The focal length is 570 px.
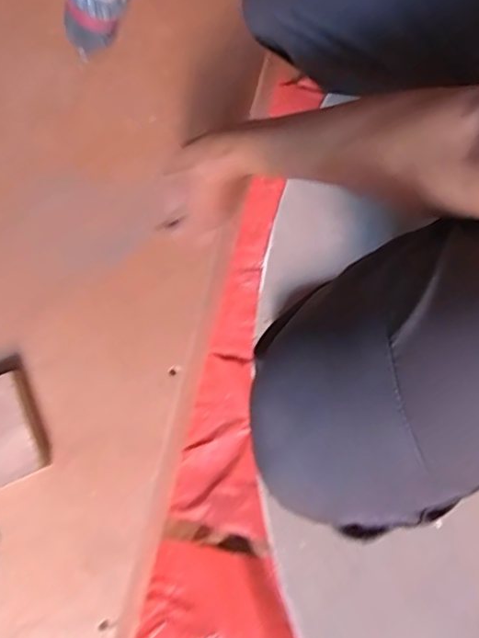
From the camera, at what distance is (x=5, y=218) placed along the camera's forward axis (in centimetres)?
62.2

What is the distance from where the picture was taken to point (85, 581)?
603mm

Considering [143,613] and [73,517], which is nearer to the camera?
[73,517]

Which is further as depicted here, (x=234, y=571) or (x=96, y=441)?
(x=234, y=571)

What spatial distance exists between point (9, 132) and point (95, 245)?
15.5 centimetres

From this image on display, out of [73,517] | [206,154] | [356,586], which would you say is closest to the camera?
[206,154]

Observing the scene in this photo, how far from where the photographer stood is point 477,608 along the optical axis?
2.191 feet

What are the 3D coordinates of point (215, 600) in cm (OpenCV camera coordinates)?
(-2.1, 30.4, 69.6)

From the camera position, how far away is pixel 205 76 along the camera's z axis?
0.640 m

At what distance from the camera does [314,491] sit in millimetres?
269

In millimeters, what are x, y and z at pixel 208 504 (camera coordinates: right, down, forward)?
(-31, 204, 697)

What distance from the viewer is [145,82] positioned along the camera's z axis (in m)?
0.634

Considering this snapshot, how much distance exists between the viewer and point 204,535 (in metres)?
0.689

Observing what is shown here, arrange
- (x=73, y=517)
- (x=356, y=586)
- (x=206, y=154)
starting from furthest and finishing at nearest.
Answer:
(x=356, y=586) > (x=73, y=517) > (x=206, y=154)

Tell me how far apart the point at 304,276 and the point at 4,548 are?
16.30 inches

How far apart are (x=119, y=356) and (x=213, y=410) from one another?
0.464 feet

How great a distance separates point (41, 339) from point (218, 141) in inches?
12.06

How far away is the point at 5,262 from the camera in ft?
2.055

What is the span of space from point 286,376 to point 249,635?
0.526 meters

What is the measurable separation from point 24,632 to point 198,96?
1.845ft

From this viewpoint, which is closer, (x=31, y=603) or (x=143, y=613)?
(x=31, y=603)

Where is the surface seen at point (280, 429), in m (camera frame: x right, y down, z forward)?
(0.020, 0.048, 0.264)

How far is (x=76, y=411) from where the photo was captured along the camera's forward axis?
24.24 inches
